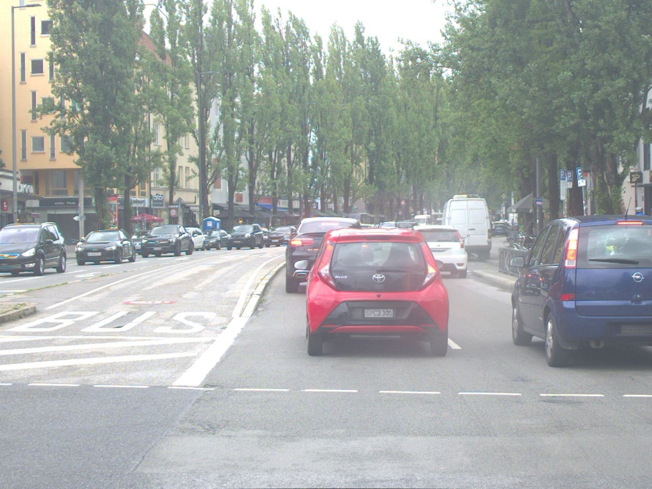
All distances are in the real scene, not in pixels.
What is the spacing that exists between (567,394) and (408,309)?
299 cm

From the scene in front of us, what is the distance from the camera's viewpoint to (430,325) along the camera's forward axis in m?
15.3

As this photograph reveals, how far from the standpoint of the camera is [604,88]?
4752 centimetres

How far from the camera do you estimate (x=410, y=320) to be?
15.3 metres

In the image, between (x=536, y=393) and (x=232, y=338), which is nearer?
(x=536, y=393)

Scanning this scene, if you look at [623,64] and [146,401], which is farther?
[623,64]

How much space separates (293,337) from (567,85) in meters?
35.3

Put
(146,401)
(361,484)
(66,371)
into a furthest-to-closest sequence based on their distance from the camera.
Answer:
(66,371), (146,401), (361,484)

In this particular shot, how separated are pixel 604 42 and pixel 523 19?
5597 millimetres

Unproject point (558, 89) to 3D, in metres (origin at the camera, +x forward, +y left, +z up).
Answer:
(50.94, -8.50, 5.61)

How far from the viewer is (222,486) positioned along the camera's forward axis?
26.7 feet

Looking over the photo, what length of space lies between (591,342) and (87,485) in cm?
704

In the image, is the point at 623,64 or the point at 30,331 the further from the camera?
the point at 623,64

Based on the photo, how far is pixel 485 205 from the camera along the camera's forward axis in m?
57.3

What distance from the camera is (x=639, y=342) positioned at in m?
13.8

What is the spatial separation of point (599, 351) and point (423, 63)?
39305 millimetres

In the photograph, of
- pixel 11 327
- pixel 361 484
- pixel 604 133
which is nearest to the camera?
pixel 361 484

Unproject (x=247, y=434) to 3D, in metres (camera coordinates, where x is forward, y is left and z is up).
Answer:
(10.20, 0.58, -1.38)

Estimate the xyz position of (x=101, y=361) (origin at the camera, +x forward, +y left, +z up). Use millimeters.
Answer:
(15324, 2459, -1277)

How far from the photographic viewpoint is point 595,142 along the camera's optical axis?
2018 inches

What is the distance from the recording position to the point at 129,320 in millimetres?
21767

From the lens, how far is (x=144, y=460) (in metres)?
8.98

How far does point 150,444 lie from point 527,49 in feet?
139
